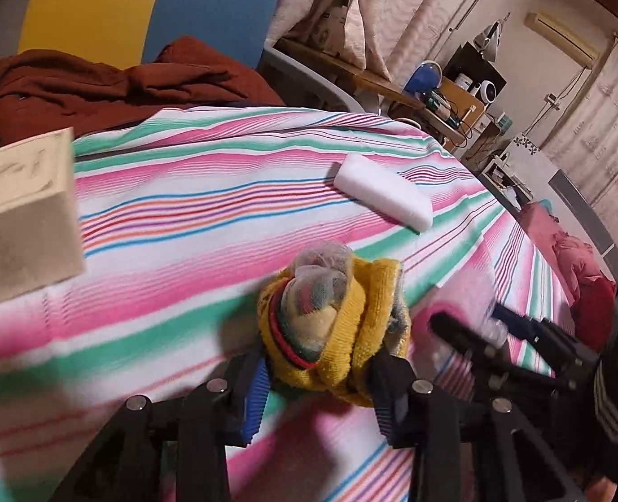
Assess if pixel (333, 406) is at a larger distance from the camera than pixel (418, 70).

no

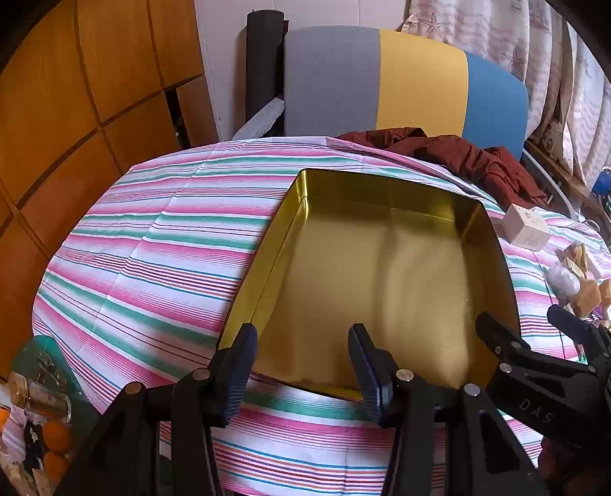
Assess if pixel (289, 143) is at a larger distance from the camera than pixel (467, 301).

yes

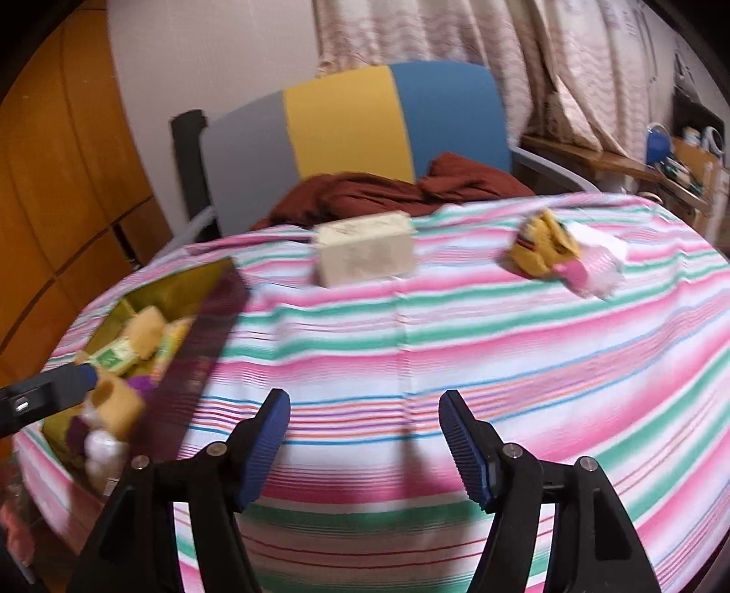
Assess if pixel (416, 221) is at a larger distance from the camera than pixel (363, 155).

no

